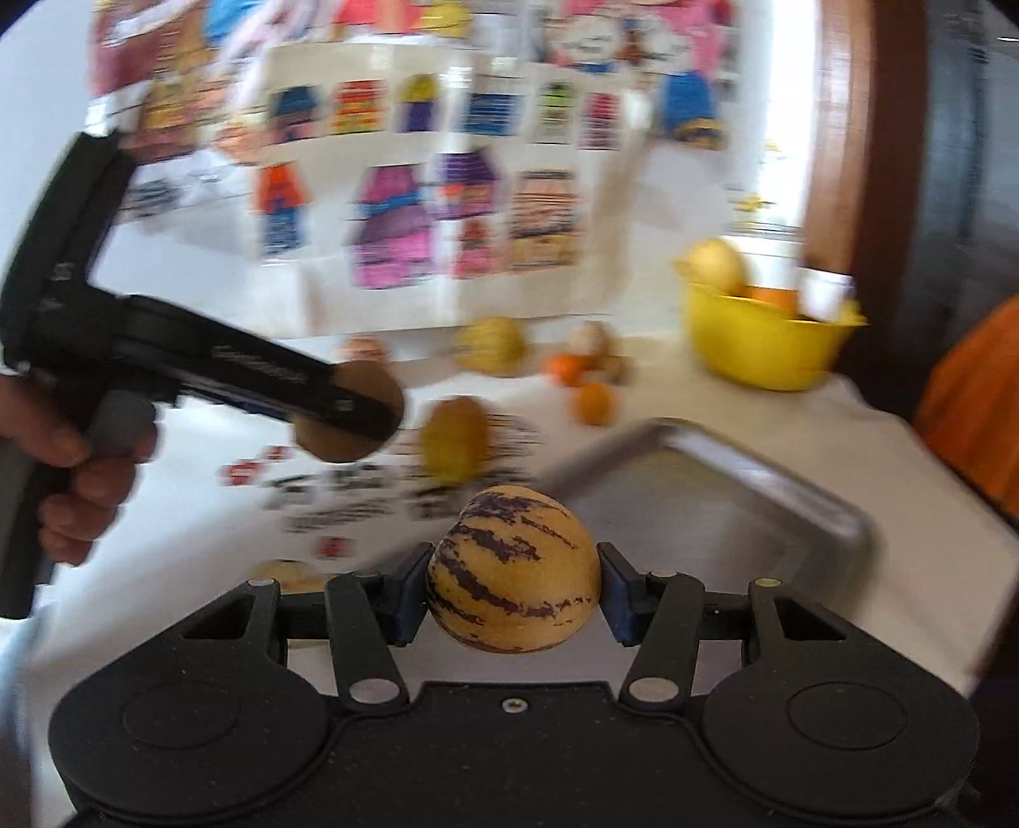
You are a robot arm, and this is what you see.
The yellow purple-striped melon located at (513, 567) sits 10.9 cm from the camera.
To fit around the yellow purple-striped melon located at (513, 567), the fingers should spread 4.2 cm.
